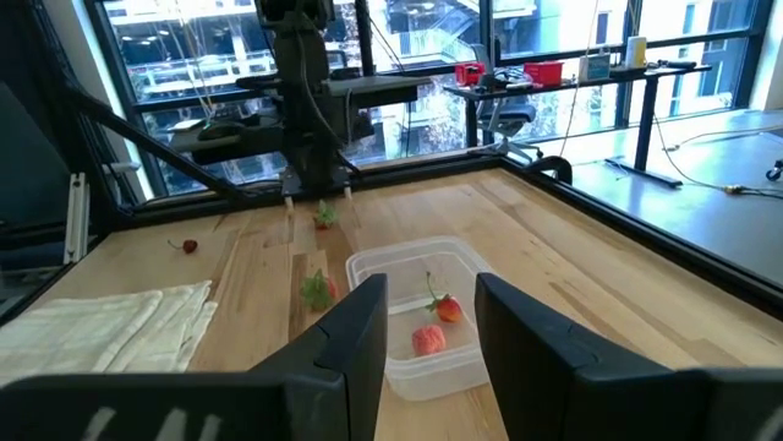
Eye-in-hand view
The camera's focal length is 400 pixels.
Right now, the tupperware at (430, 321) is 0.29 meters from the gripper tips.
